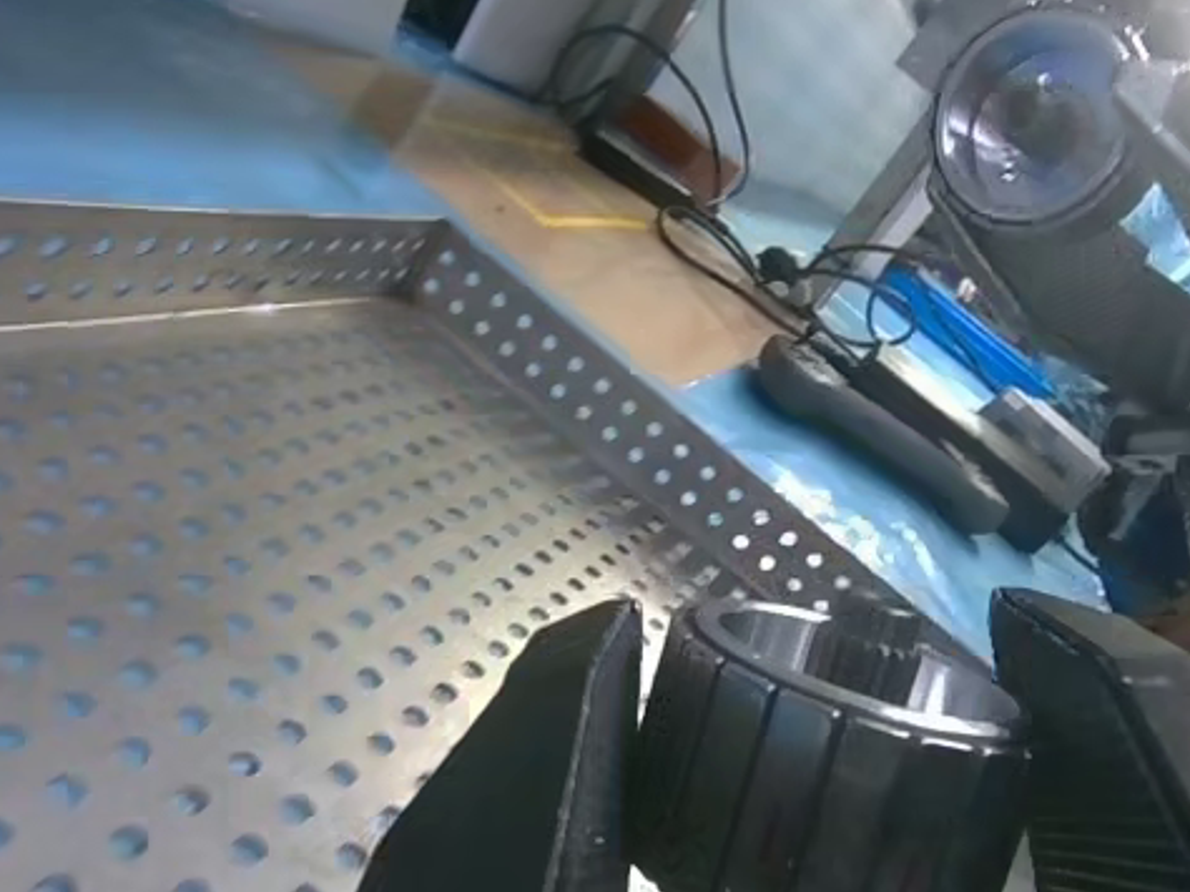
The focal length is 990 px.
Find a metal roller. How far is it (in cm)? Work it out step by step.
Location: (834, 782)
Endpoints: (644, 723), (1019, 834)
Apparent size = sqrt((1019 - 644)^2 + (834 - 723)^2) = 391 px
Physical size: about 3.4 cm
Distance from the camera = focal length * physical size / apparent size = 990 * 3.4 / 391 = 8.6 cm
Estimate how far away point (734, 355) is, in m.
0.684
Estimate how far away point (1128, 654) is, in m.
0.080
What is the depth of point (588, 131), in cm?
88.5
